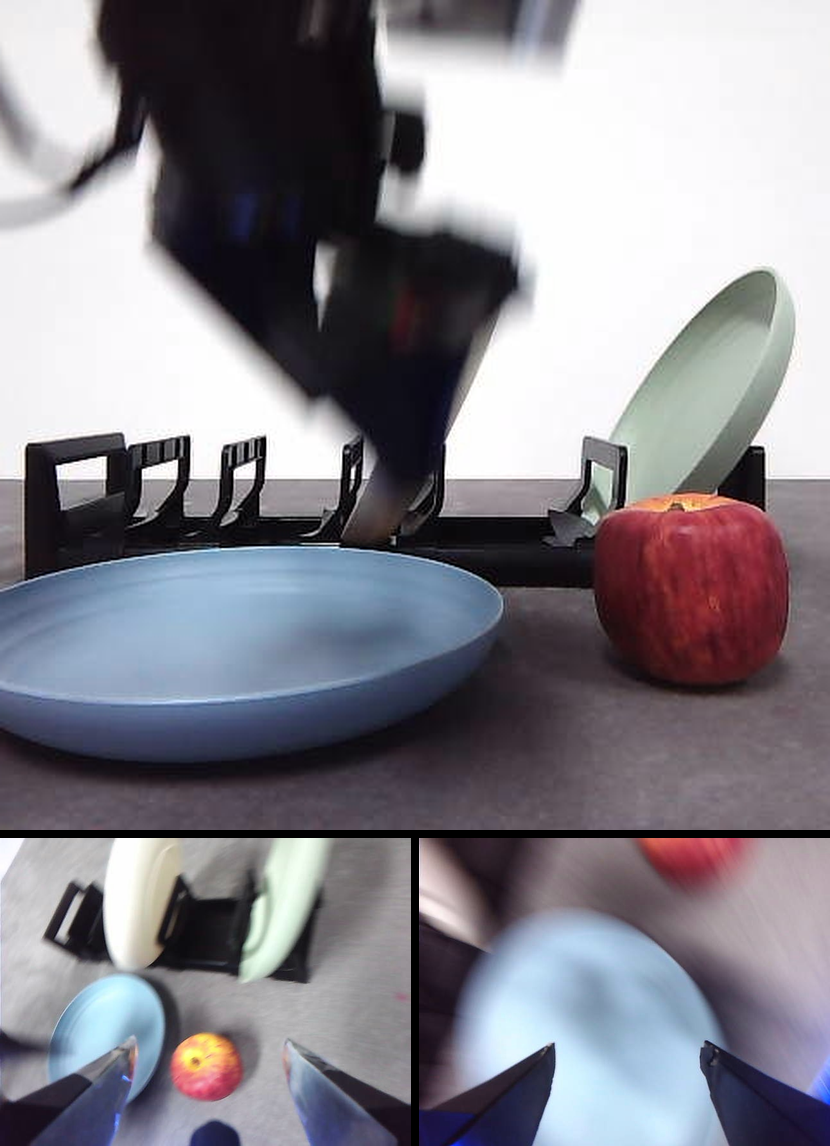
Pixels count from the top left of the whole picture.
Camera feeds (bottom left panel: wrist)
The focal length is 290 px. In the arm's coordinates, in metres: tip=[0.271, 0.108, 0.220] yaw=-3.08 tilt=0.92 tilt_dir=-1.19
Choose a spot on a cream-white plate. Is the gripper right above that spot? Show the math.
Cream-white plate: at (138, 899)
Going straight down, the gripper lands at: (282, 1103)
Offset right in the image ≈ -0.096 m
Offset up in the image ≈ 0.173 m
Image right, in the arm's axes = (cos(yaw), sin(yaw)) = (cos(-3.08), sin(-3.08)) = (-0.998, -0.062)
Image up, in the arm's axes = (-sin(yaw), cos(yaw)) = (0.062, -0.998)
Move = offset right × image right + offset up × image up = -0.096 × (-0.998, -0.062) + 0.173 × (0.062, -0.998) = (0.107, -0.167) m
New position = tip + move = (0.271, 0.108) + (0.107, -0.167) = (0.378, -0.059) m
Distance to move = √(0.107² + (-0.167)²) = 0.198 m
Lined up (within 0.02 m)? 0.198 ≥ 0.02, so no
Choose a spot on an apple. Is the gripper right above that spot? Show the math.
Apple: at (207, 1066)
Going straight down, the gripper lands at: (282, 1103)
Offset right in the image ≈ -0.059 m
Offset up in the image ≈ 0.028 m
Image right, in the arm's axes = (cos(yaw), sin(yaw)) = (cos(-3.08), sin(-3.08)) = (-0.998, -0.062)
Image up, in the arm's axes = (-sin(yaw), cos(yaw)) = (0.062, -0.998)
Move = offset right × image right + offset up × image up = -0.059 × (-0.998, -0.062) + 0.028 × (0.062, -0.998) = (0.061, -0.024) m
New position = tip + move = (0.271, 0.108) + (0.061, -0.024) = (0.332, 0.084) m
Distance to move = √(0.061² + (-0.024)²) = 0.066 m
Lined up (within 0.02 m)? 0.066 ≥ 0.02, so no
